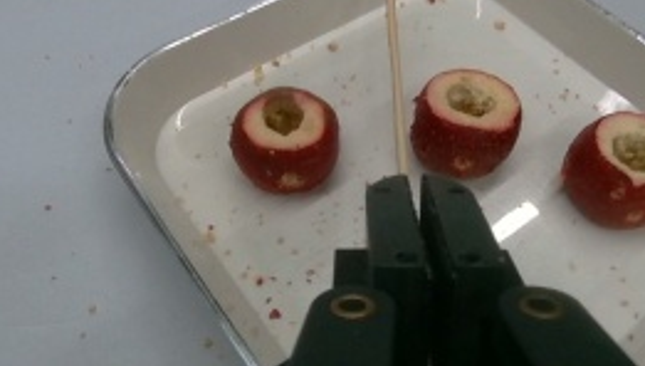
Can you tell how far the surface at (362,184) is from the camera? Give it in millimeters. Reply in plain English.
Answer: 151 mm from the camera.
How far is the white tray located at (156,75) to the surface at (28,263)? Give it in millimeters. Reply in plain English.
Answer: I get 61 mm.
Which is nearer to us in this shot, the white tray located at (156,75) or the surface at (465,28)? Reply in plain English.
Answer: The closer one is the white tray located at (156,75).
